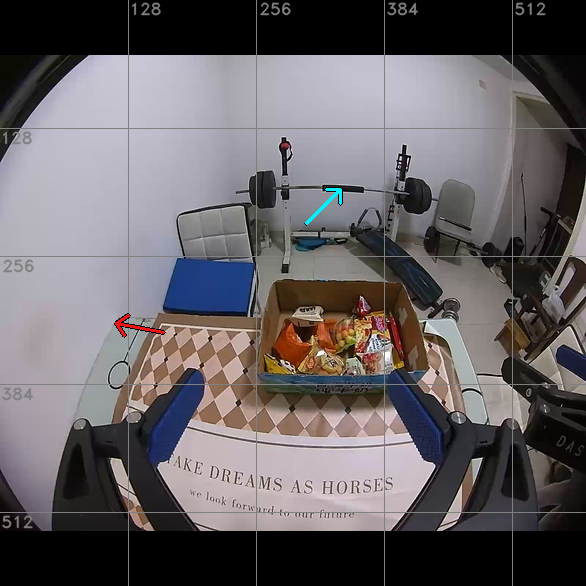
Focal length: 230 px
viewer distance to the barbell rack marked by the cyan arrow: 159.5 cm.
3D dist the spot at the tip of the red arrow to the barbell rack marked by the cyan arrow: 170.7 cm.
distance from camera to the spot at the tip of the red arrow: 63.5 cm.
